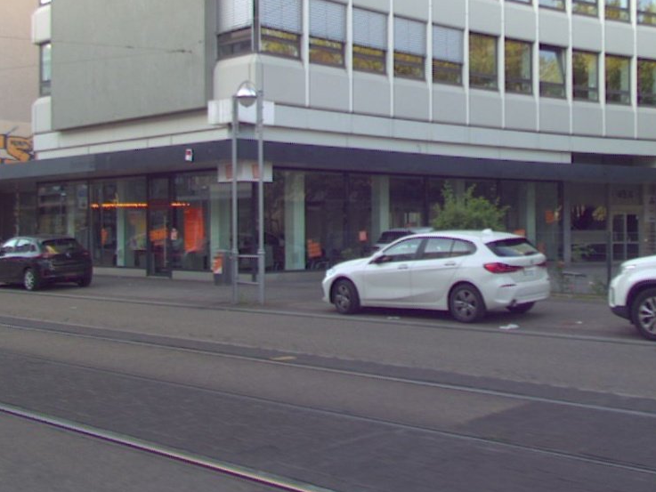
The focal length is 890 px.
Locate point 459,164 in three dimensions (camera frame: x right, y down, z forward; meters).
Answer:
(4.13, -2.50, 27.44)

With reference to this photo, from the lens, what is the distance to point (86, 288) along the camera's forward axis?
24827 millimetres

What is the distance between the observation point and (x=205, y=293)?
874 inches

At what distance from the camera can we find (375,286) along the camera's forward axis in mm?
15534

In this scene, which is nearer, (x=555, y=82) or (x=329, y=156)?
(x=329, y=156)

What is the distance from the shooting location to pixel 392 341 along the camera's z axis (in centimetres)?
1241

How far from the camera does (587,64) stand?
121 feet

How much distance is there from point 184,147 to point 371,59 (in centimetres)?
718

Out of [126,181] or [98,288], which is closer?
[98,288]

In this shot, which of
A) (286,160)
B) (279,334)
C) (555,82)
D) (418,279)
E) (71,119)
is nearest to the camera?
(279,334)

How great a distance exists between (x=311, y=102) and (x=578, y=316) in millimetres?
12852

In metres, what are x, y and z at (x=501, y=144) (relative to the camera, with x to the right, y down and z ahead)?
(6.14, -3.47, 30.90)

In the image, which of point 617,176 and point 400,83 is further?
point 617,176

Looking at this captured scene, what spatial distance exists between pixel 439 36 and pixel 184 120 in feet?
29.7

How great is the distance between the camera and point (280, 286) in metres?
23.1

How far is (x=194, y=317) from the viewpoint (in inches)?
647

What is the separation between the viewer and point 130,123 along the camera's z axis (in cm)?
2828

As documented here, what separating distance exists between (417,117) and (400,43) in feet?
7.85

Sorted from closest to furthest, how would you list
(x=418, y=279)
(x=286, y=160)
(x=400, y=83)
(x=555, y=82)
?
1. (x=418, y=279)
2. (x=286, y=160)
3. (x=400, y=83)
4. (x=555, y=82)

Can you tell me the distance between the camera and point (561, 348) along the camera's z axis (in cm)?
1149

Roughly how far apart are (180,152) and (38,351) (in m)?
13.5

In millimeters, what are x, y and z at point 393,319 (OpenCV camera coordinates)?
(1139, 1224, 15197)

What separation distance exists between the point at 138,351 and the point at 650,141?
29.2m
